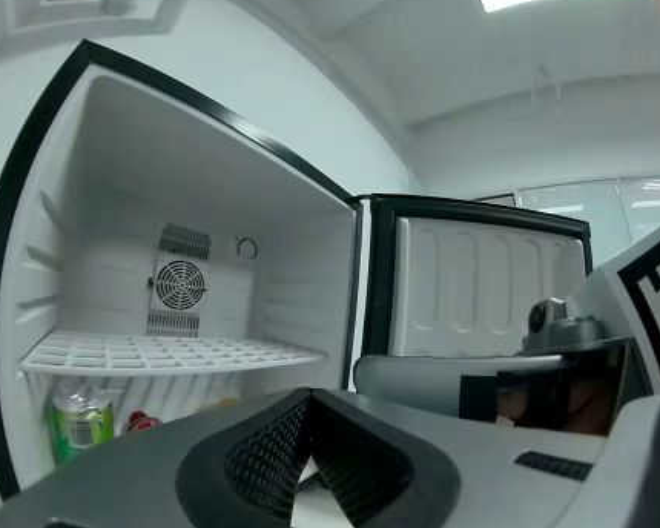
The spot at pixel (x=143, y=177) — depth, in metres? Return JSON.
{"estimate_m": 0.248}

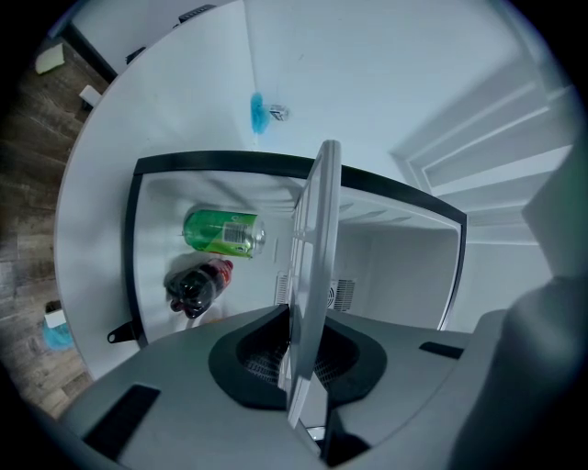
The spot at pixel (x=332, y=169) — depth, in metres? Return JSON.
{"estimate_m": 0.062}

